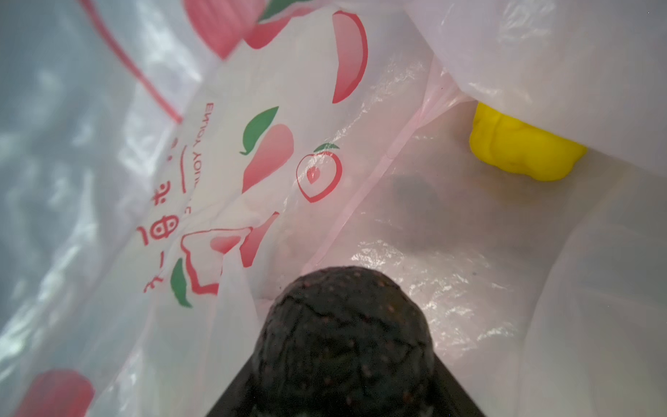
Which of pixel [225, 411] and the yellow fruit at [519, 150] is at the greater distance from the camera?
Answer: Farther: the yellow fruit at [519, 150]
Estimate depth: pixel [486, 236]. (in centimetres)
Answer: It's 17.7 cm away.
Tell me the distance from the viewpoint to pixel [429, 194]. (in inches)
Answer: Pixel [429, 194] sits about 7.8 in away.
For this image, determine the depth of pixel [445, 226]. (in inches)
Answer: The camera is 7.5 in from pixel [445, 226].
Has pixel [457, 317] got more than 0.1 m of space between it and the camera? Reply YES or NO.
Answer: YES
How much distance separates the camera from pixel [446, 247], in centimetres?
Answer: Close to 18.9 cm.
